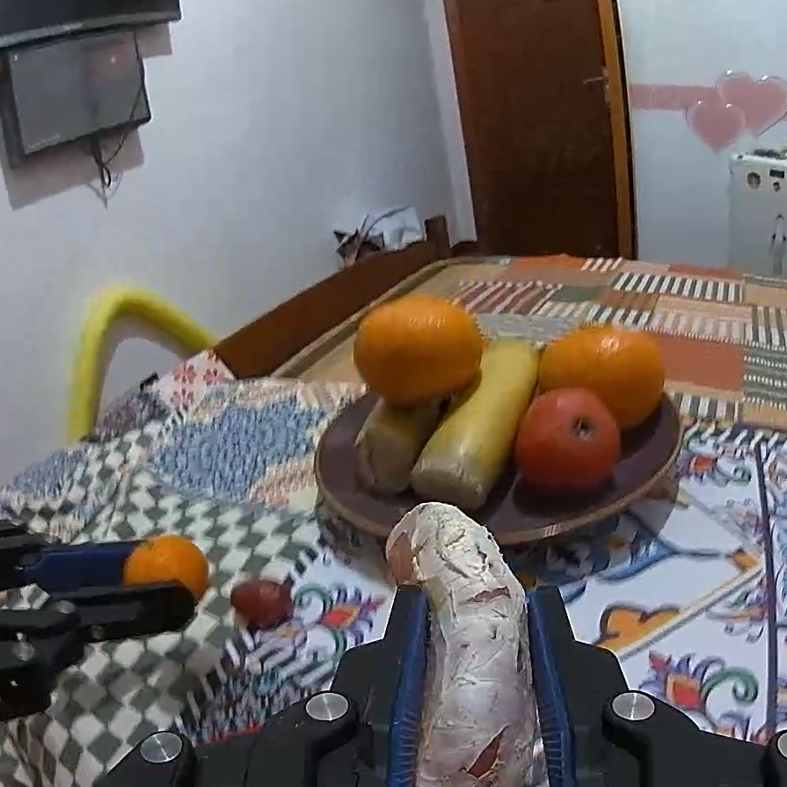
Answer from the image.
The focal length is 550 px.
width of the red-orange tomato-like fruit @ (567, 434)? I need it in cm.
4.5
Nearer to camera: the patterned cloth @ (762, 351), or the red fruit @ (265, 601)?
red fruit
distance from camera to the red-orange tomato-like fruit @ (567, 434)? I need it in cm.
22.5
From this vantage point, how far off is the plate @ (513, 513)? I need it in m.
0.245
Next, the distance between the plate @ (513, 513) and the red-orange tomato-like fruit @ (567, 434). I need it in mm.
45
